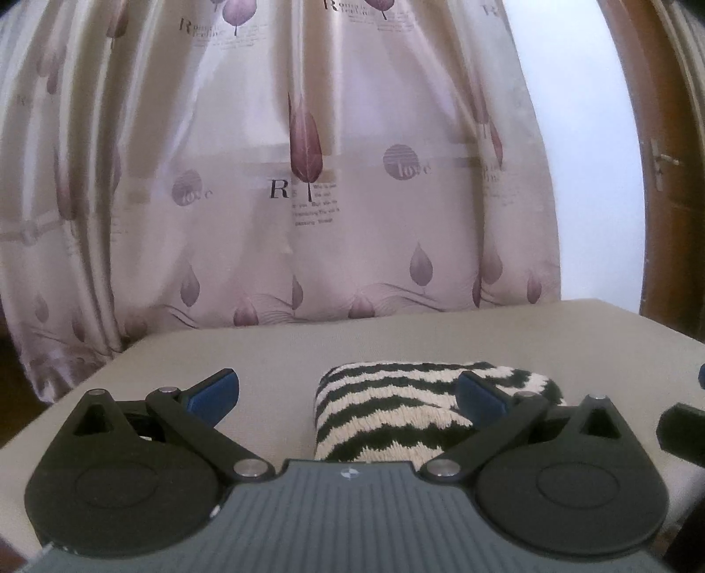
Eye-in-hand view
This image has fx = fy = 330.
(1) How far apart are point 180,298 and point 423,272 in real space, point to point? Roughly is fine.
Solution: 22 inches.
(2) closer one? point 266,82 / point 180,298
Solution: Point 266,82.
(3) What is the distance between the camera and point 189,291? Roughly is fine.
Solution: 28 inches.
(4) what is distance between point 309,411 and point 266,82
Roughly is fine.
Solution: 26 inches.
(5) How far is point 423,272 beyond point 309,411 as seen from the camera? Roughly is fine.
Solution: 13 inches.
